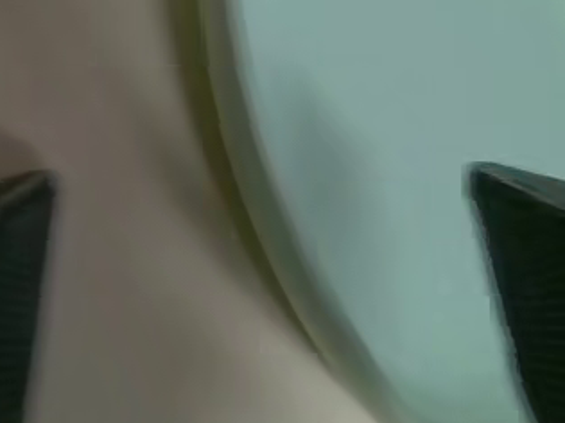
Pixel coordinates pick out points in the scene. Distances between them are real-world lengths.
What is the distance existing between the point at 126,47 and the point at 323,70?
43 mm

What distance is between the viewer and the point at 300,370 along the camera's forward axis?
0.127 metres

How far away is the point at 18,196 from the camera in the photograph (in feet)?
0.262

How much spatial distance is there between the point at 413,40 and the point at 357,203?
0.050 m

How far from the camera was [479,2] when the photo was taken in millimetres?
194

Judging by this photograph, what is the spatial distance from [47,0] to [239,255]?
0.053 m

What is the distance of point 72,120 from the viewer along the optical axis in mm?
103

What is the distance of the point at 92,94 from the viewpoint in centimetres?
10.7

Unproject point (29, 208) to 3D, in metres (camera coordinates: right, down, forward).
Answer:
(-0.029, 0.000, 0.080)

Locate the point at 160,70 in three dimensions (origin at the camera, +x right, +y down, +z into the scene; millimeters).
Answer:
(-21, -24, 117)

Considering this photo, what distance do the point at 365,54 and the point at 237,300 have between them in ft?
0.205

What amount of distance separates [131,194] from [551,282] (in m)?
0.059

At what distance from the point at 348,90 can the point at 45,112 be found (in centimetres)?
6.7

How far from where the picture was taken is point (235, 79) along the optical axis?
4.57 inches

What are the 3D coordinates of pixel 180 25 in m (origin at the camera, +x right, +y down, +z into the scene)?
(-0.018, -0.033, 0.122)

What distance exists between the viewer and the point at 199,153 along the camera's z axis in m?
0.120

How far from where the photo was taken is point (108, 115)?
10.8 centimetres

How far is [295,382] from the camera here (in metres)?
0.126
